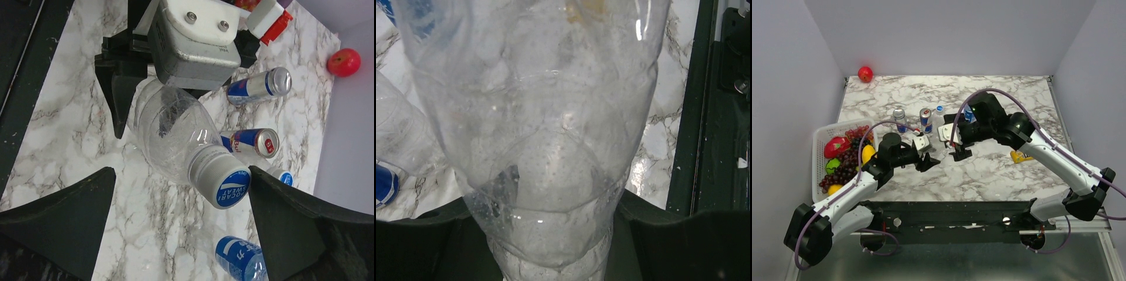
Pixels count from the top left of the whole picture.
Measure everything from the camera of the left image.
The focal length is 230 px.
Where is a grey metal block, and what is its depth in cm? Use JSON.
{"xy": [195, 47], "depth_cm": 11.0}
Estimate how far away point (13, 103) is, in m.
0.335
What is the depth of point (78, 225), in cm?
10.1
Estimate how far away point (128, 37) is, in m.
0.170
